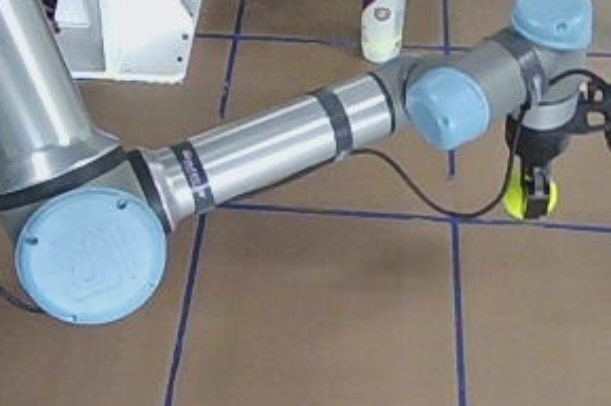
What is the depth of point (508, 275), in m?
1.179
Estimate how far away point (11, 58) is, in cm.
59.4
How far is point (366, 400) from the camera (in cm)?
106.2
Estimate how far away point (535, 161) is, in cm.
90.7
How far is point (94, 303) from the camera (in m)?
0.629
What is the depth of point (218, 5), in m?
1.538
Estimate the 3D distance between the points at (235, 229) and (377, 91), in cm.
44.8
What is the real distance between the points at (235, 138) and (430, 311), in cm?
46.9
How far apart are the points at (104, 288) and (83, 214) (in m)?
0.065
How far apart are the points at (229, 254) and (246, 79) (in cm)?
38.1
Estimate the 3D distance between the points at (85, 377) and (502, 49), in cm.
70.2
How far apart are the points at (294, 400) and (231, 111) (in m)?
0.555
